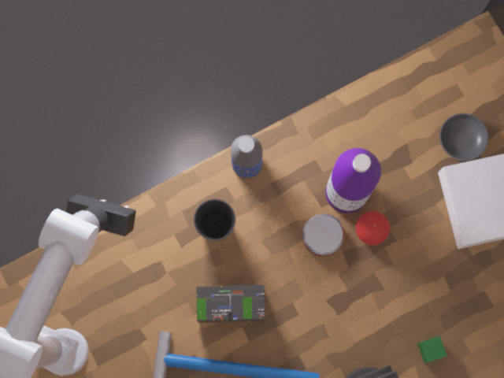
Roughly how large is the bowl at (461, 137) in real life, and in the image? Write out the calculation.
Real size ≈ 10.0 cm
Endpoints: (439, 137), (487, 137)
Size in the image = 487 − 439 = 48 px
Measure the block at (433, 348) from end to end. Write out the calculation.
Real size ≈ 4.7 cm
Endpoints: (420, 353), (443, 345)
Size in the image = √((443 − 420)² + (353 − 345)²) = 24 px
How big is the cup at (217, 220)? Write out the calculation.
Real size ≈ 8.4 cm
Endpoints: (194, 220), (235, 220)
Size in the image = 235 − 194 = 41 px
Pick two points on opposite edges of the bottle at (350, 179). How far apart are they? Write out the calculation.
Real size ≈ 8.3 cm
Endpoints: (332, 170), (372, 190)
Size in the image = √((372 − 332)² + (190 − 170)²) = 45 px
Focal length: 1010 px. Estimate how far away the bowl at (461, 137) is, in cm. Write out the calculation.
Depth = focal length × real size / size in the image = 1010 × 10.0 / 48 = 210.4 cm
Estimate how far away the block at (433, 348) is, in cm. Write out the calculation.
Depth = focal length × real size / size in the image = 1010 × 4.7 / 24 = 197.8 cm
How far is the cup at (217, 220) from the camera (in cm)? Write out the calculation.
Depth = focal length × real size / size in the image = 1010 × 8.4 / 41 = 206.9 cm
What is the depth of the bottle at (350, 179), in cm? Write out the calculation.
Depth = focal length × real size / size in the image = 1010 × 8.3 / 45 = 186.3 cm
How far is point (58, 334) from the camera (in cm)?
191.0
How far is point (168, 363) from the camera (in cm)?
203.5
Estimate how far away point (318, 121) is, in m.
2.149
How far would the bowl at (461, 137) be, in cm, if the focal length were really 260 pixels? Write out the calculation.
Depth = focal length × real size / size in the image = 260 × 10.0 / 48 = 54.2 cm
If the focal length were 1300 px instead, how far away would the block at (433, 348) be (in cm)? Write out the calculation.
Depth = focal length × real size / size in the image = 1300 × 4.7 / 24 = 254.6 cm
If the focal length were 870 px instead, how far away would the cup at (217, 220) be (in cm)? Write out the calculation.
Depth = focal length × real size / size in the image = 870 × 8.4 / 41 = 178.2 cm
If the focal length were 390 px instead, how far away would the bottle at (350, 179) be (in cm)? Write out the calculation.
Depth = focal length × real size / size in the image = 390 × 8.3 / 45 = 71.9 cm
